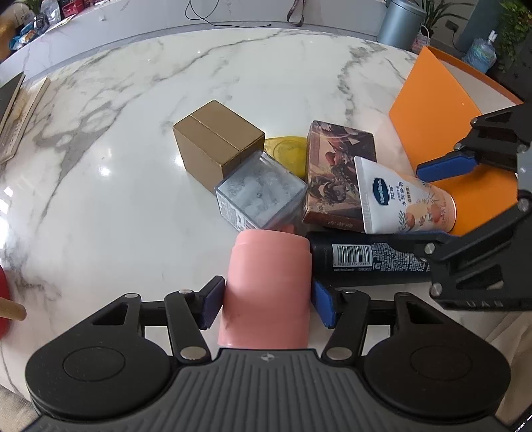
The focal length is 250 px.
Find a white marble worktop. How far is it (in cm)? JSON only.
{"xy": [139, 206], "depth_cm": 20.1}
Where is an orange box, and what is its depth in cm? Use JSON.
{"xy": [432, 109], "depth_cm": 19.1}
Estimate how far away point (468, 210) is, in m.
0.16
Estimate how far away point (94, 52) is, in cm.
102.2
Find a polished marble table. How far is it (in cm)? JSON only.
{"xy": [139, 186], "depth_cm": 20.9}
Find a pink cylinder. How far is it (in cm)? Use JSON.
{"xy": [267, 282], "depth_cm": 12.0}
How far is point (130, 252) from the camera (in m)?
0.18
